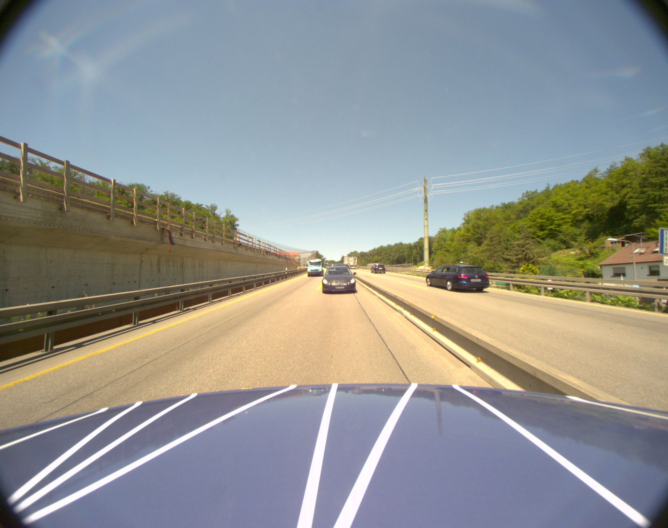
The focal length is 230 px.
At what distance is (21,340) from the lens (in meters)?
4.05

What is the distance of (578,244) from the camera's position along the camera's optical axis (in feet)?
175

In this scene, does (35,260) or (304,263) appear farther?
(304,263)

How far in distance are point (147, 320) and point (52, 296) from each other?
3.95 m

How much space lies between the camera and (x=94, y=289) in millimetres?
9970

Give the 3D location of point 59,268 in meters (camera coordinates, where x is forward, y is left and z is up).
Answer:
(8.67, 10.21, -0.08)

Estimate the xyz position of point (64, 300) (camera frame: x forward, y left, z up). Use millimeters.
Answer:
(8860, 10228, -1288)

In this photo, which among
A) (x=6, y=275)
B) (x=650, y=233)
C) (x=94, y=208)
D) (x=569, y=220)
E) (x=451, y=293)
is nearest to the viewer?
(x=6, y=275)

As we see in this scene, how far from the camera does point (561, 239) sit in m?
67.2

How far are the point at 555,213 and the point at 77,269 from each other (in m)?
97.4

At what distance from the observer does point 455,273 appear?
40.3ft

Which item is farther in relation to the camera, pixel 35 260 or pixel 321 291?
pixel 321 291

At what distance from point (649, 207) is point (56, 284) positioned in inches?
2965

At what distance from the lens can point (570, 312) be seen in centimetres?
762

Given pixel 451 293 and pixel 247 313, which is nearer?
pixel 247 313

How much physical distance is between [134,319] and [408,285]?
49.8 feet

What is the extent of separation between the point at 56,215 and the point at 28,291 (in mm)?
2728

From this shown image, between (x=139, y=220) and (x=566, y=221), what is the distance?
97.6 metres

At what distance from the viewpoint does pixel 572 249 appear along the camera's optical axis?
2420 inches

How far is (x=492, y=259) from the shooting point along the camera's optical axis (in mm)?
69499

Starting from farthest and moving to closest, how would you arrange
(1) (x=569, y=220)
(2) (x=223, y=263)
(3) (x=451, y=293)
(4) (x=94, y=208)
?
(1) (x=569, y=220), (2) (x=223, y=263), (3) (x=451, y=293), (4) (x=94, y=208)

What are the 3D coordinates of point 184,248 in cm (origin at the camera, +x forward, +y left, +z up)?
(1436, 924, 109)

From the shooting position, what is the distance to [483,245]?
7059cm
